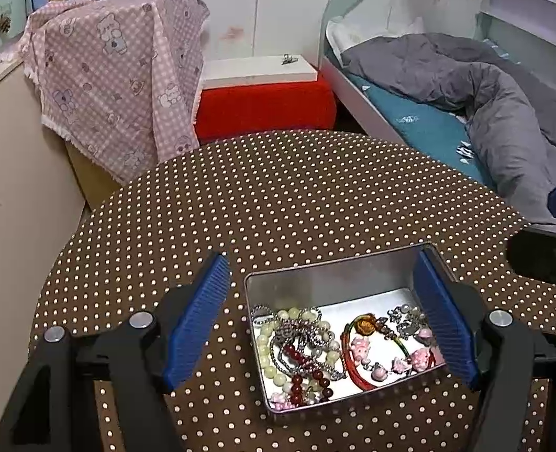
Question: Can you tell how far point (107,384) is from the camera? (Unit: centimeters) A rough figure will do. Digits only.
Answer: 21

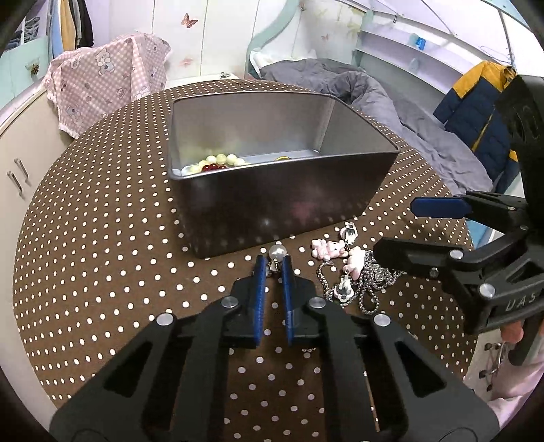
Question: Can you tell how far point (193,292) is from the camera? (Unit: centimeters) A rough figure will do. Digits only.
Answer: 11

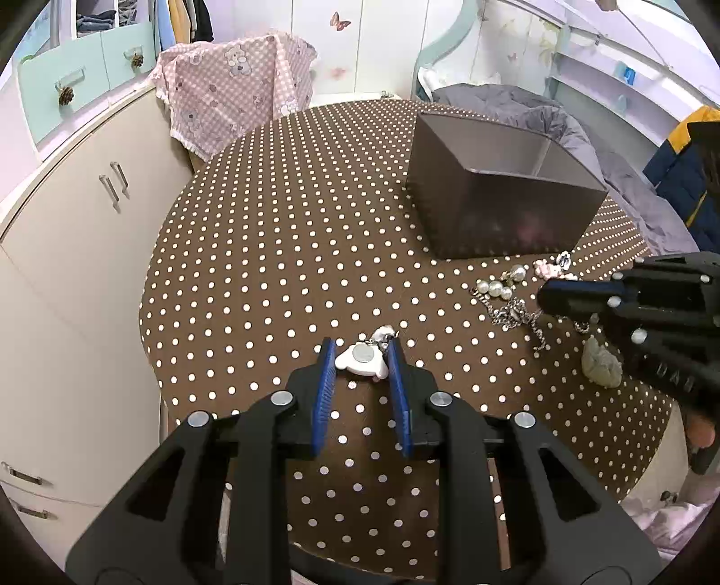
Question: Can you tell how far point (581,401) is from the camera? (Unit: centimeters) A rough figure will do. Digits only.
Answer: 12

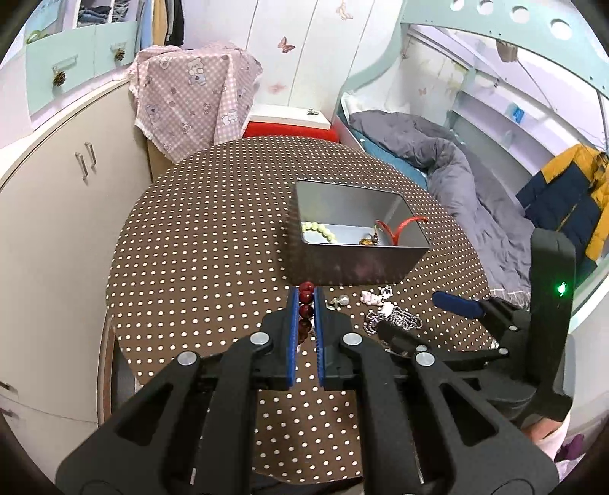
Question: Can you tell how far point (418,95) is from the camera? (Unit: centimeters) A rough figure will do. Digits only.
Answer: 161

